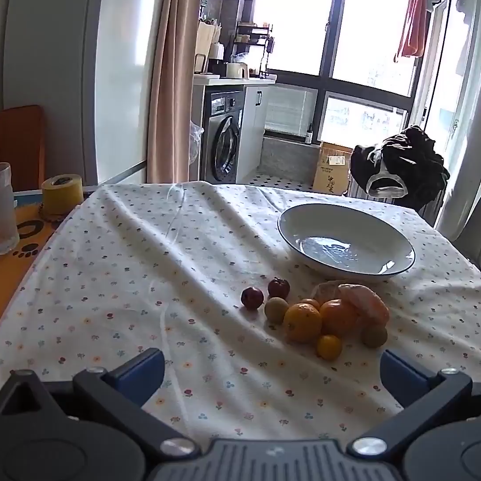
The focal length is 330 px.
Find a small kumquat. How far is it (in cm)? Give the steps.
Pixel: (329, 347)
Opposite edges: (329, 334), (329, 361)
Size in the image = 361 − 334 = 27 px
Real size ≈ 2.7 cm
Distance from the camera = focal length × real size ÷ size in the image = 330 × 2.7 ÷ 27 = 33.0 cm
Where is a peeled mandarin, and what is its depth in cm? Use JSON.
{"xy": [359, 303], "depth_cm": 33.0}
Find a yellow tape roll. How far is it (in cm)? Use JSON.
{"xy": [62, 193], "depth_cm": 47.2}
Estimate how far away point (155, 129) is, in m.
1.172
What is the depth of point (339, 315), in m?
0.327
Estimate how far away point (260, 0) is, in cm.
221.0
